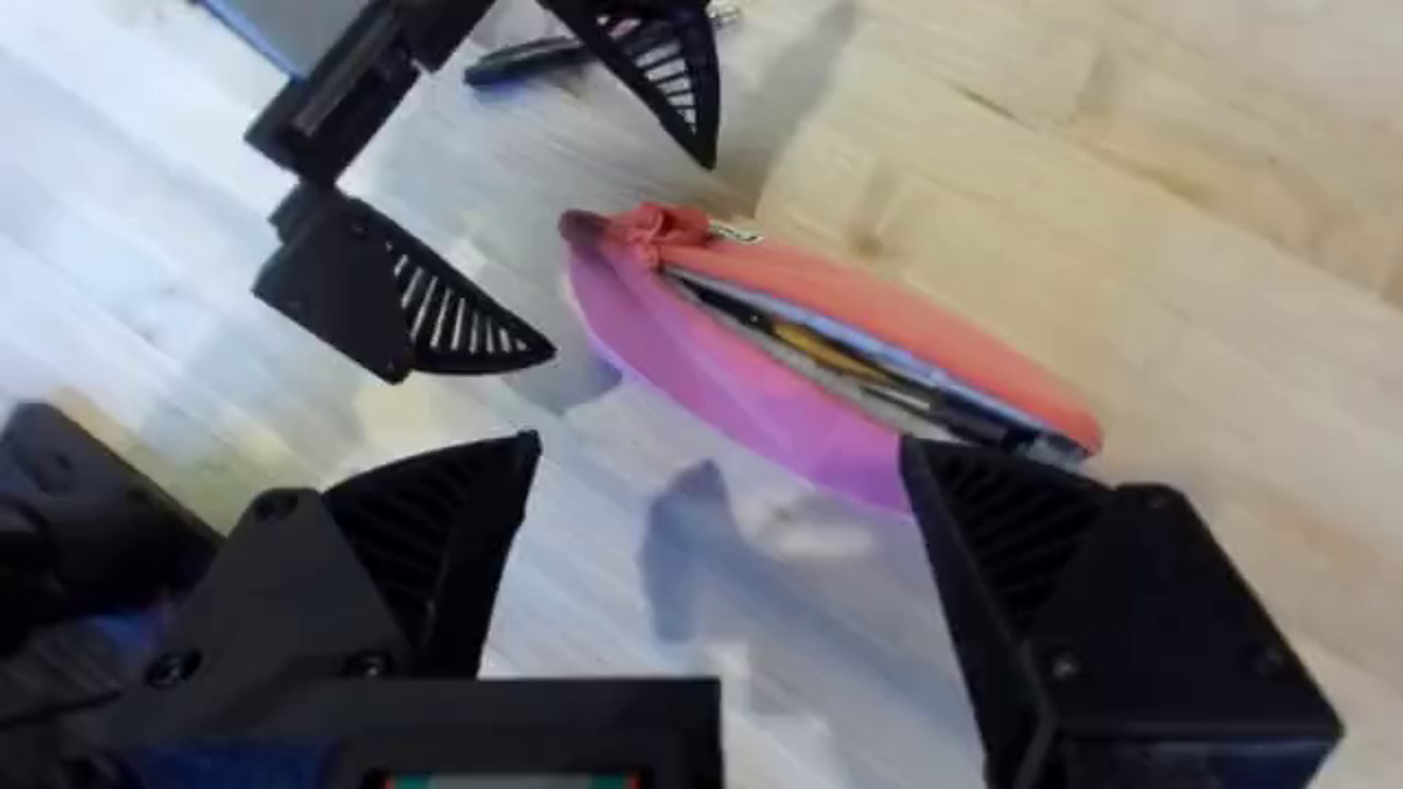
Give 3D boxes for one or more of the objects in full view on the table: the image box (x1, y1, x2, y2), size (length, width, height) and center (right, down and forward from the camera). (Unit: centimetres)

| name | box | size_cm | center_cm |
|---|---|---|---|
| pink pencil case | [561, 204, 1103, 511] | [21.0, 7.7, 9.7] | [4.1, -1.1, 32.5] |

